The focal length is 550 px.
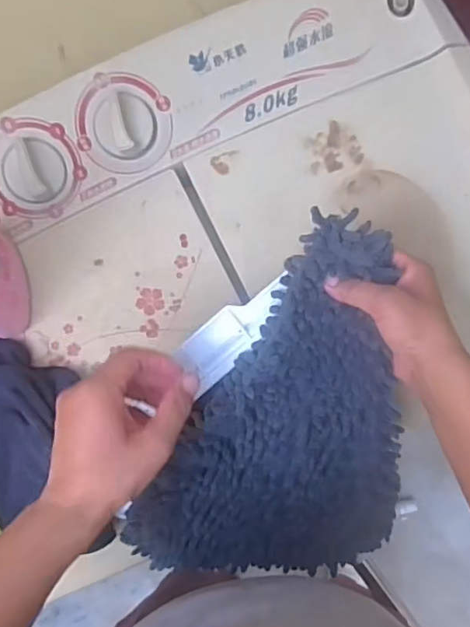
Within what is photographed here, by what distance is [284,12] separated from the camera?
57.6 cm

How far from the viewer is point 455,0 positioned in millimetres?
1401

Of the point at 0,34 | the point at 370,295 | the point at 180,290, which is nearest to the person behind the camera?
the point at 370,295

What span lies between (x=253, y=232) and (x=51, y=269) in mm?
193

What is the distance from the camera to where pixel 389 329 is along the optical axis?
0.40 m

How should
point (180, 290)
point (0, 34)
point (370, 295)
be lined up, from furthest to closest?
point (0, 34)
point (180, 290)
point (370, 295)

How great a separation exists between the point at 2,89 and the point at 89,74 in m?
0.21

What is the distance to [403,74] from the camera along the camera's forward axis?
558 mm

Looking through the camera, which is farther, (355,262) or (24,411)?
(24,411)

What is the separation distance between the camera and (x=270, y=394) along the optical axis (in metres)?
0.43

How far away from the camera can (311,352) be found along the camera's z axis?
1.404ft

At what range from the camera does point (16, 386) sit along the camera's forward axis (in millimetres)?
486

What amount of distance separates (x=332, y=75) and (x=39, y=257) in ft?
1.09

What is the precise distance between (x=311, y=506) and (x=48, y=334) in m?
0.29

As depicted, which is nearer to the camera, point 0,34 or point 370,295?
point 370,295

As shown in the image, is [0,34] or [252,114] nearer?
[252,114]

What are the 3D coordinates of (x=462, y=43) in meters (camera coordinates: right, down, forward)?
(0.225, -0.256, 0.561)

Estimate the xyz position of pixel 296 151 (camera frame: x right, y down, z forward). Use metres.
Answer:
(0.063, -0.149, 0.556)

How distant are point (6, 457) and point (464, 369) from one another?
1.233 ft

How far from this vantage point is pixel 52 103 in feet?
1.90

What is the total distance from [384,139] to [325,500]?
346 millimetres

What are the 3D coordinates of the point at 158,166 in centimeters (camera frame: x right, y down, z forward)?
(-6.8, -13.3, 56.7)

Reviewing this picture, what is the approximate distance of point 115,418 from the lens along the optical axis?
0.35 m
